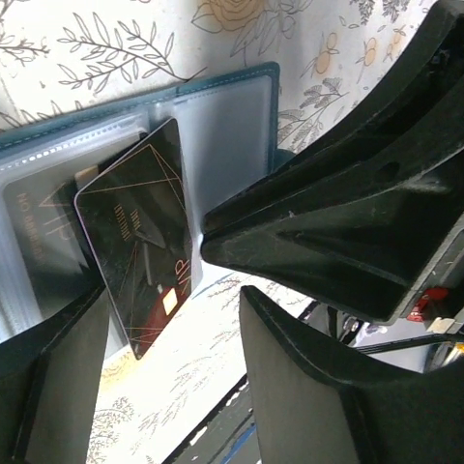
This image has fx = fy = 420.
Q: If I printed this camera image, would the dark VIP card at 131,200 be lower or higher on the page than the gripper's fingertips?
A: The dark VIP card at 131,200 is higher in the camera image.
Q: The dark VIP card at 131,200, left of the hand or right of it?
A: Left, I think.
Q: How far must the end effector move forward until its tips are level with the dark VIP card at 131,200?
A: 21 millimetres more.
